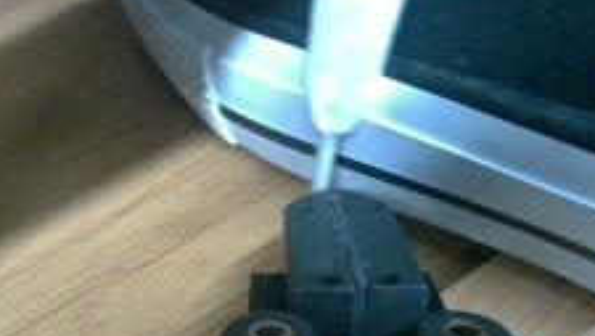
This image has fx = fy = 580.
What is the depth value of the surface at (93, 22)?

about 182 millimetres

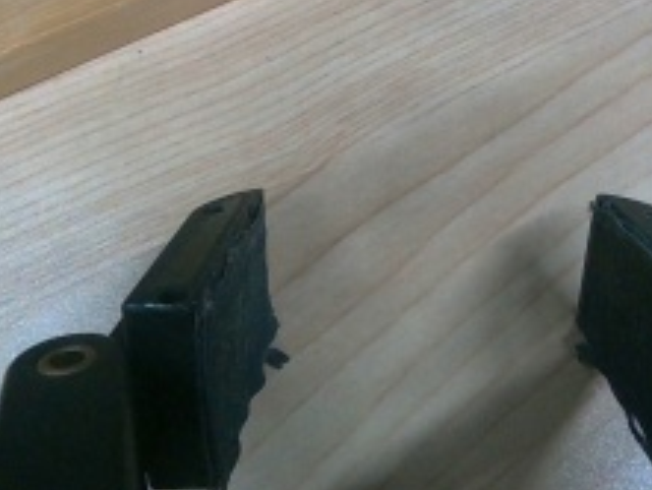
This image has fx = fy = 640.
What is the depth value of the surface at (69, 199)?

about 120 millimetres

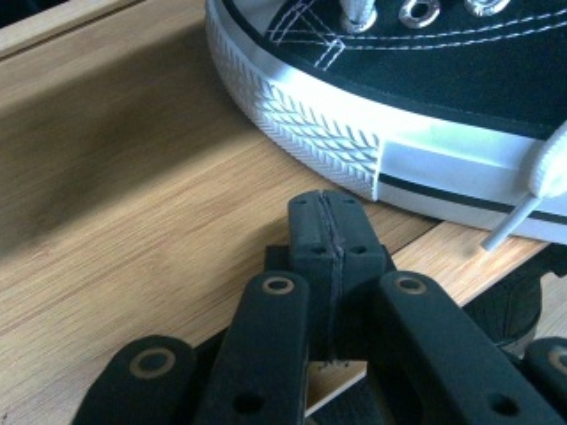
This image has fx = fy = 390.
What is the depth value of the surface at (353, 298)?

about 75 millimetres

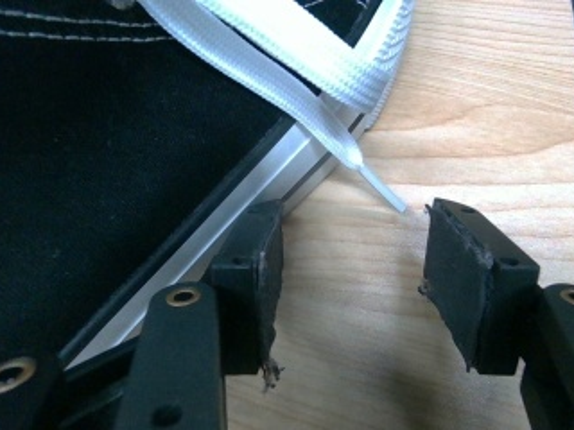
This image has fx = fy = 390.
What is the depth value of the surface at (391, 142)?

about 132 millimetres

